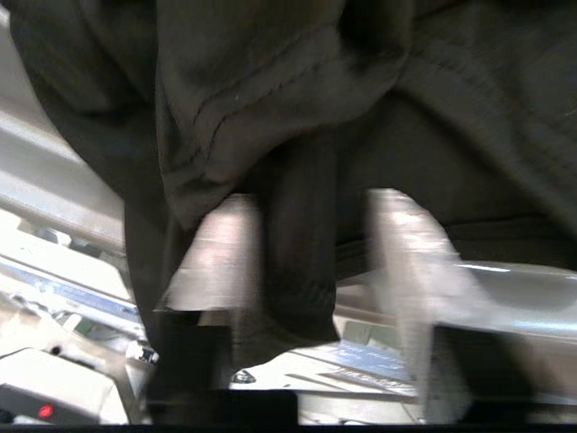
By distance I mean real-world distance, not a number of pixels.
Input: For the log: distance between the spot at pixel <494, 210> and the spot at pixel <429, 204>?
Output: roughly 0.9 in
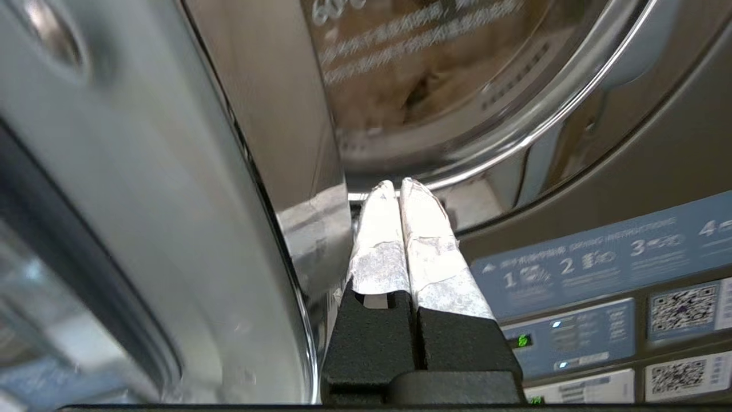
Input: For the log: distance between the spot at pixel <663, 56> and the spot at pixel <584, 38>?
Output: roughly 2.4 in
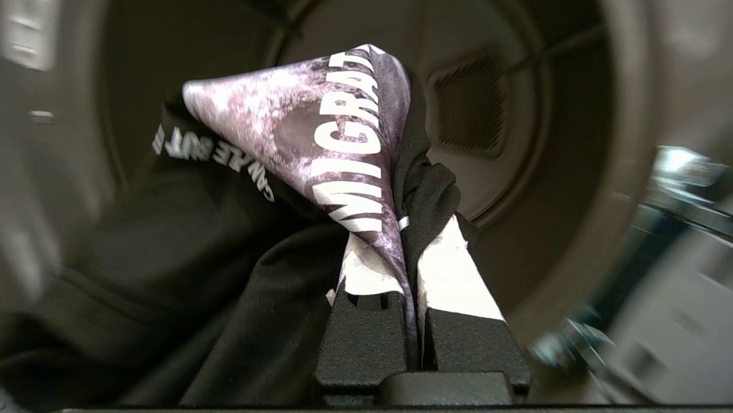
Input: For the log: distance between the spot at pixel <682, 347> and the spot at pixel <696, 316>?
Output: roughly 0.8 in
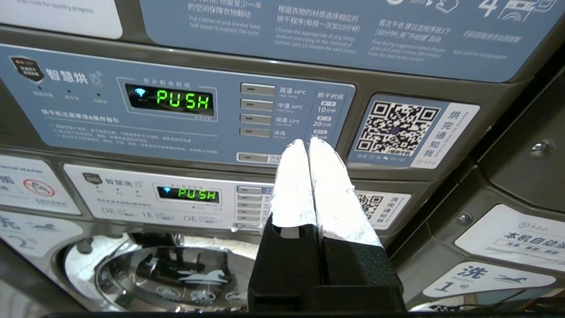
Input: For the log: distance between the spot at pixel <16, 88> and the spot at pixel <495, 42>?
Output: roughly 14.8 in
